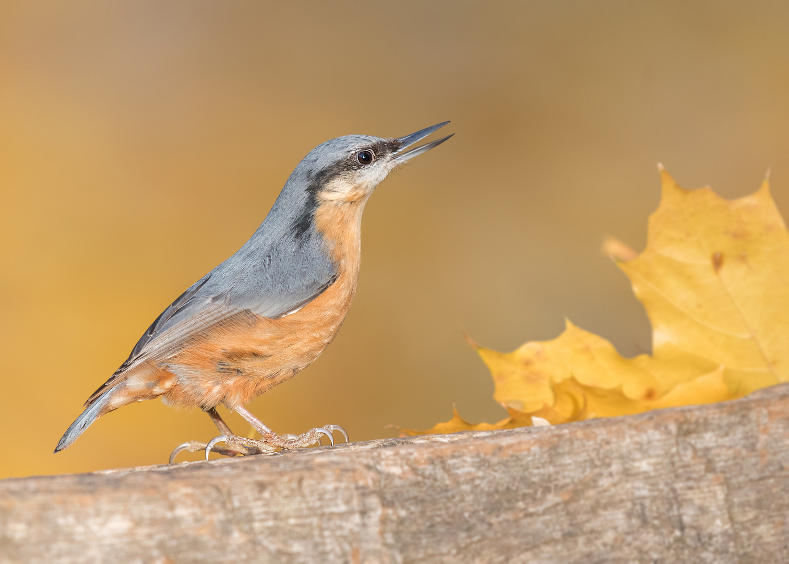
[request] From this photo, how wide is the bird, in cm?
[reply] 5.5 centimeters
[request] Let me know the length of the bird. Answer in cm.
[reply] 13.5 centimeters
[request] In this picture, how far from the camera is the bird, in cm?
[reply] 27.1 centimeters
